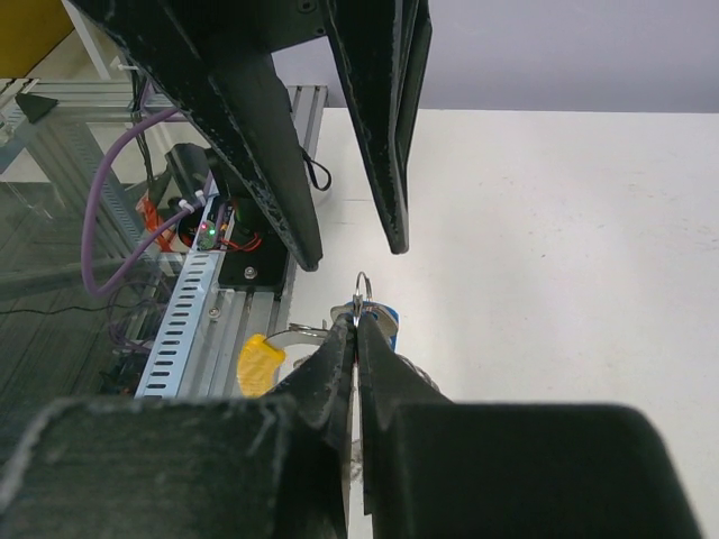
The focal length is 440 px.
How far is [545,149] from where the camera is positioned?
23.61 inches

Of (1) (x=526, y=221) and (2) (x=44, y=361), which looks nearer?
(1) (x=526, y=221)

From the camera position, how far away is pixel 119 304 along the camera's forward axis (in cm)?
98.7

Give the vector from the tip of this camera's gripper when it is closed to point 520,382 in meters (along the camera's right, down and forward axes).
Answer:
(0.145, 0.081, 0.243)

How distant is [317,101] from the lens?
684 mm

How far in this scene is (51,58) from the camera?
233.3 cm

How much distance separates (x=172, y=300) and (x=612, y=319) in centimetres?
44.9

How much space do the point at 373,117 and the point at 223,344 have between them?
1.175 ft

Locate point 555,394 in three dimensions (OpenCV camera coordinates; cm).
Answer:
(17.2, 10.8, 38.4)

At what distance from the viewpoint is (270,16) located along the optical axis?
0.438 feet

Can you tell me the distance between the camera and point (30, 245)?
0.741 m

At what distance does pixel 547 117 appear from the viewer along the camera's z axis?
64.9 cm

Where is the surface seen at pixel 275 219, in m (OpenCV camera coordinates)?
(-0.026, -0.016, 0.131)

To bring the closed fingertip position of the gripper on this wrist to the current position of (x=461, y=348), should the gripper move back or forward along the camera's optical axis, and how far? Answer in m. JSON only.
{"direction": "forward", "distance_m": 0.264}

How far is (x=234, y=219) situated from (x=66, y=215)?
19.13 inches

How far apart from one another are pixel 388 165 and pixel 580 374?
35.9cm

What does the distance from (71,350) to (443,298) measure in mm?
978

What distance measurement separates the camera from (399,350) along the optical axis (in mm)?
413

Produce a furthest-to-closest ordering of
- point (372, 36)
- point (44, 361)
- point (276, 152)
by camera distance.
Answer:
point (44, 361) → point (276, 152) → point (372, 36)

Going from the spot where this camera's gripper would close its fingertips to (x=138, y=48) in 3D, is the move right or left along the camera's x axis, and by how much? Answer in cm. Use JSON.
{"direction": "left", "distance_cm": 4.9}

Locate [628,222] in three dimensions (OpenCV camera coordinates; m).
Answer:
(0.316, -0.059, 0.512)

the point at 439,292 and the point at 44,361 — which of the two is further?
the point at 44,361

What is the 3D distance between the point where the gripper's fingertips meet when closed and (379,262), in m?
0.333

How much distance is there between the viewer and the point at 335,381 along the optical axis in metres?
0.088

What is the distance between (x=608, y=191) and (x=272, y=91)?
536mm

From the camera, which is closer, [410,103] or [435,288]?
[410,103]

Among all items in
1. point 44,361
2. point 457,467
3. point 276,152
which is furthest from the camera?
point 44,361
